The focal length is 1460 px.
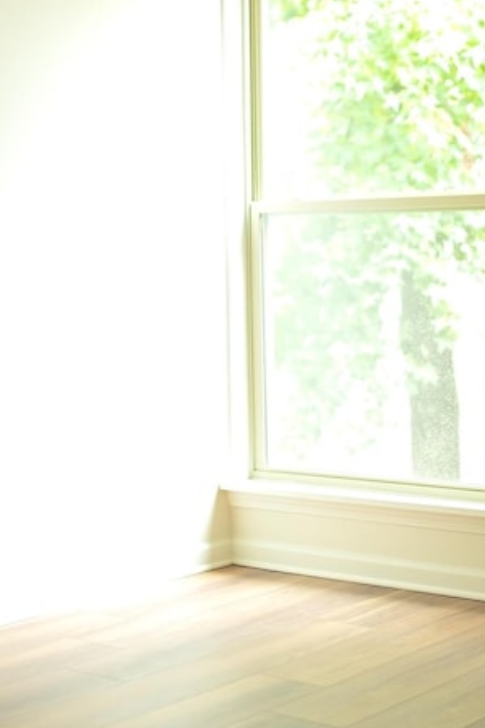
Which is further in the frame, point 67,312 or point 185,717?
point 67,312

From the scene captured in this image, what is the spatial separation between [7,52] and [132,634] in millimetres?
1642

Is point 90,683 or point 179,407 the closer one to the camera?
point 90,683

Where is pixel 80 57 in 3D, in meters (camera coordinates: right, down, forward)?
(-0.48, -0.91, 4.30)

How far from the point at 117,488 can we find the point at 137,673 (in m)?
0.97

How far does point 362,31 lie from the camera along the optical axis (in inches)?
179

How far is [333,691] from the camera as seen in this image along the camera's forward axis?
3393 mm

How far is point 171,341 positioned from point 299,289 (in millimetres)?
468

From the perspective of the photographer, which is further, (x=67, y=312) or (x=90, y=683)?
(x=67, y=312)

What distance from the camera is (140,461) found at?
179 inches

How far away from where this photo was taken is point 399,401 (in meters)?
4.53

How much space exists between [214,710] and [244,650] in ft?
1.66

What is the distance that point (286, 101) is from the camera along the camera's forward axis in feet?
15.7

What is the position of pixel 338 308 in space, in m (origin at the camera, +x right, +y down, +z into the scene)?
(0.31, -0.18, 4.66)

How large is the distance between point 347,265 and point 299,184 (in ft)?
1.11

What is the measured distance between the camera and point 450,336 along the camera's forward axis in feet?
14.4

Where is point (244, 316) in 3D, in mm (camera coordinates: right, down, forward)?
(6, -158, 4874)

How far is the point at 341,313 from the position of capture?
4653 millimetres

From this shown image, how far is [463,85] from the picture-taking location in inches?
170

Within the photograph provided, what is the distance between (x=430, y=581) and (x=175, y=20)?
192 centimetres

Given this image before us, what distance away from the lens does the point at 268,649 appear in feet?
12.4
